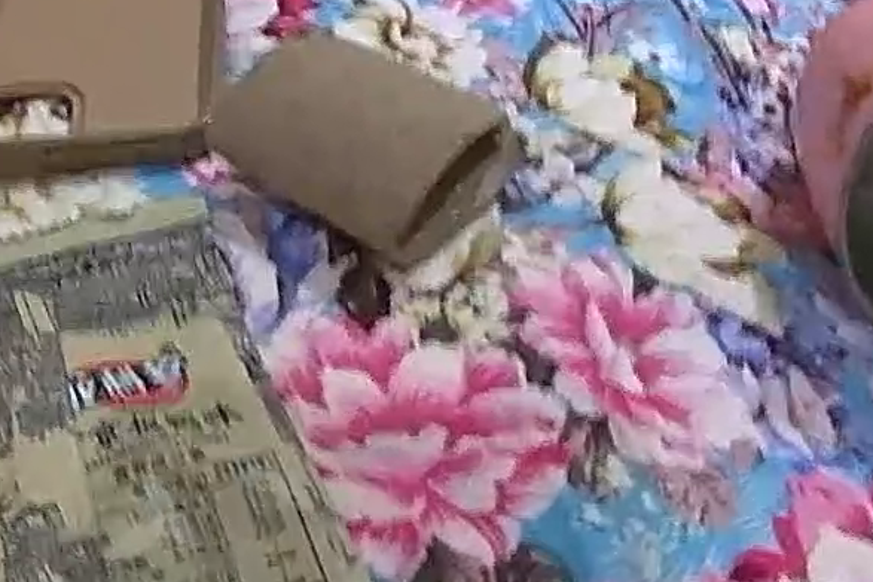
(1) Moving a pointer rightward across the image, is the flat printed snack packet located at (55,500) reached after the cardboard tube?
Solution: no
(2) In standard pixel coordinates, does the cardboard tube have a larger x-coordinate than the flat printed snack packet located at (55,500)?
Solution: yes
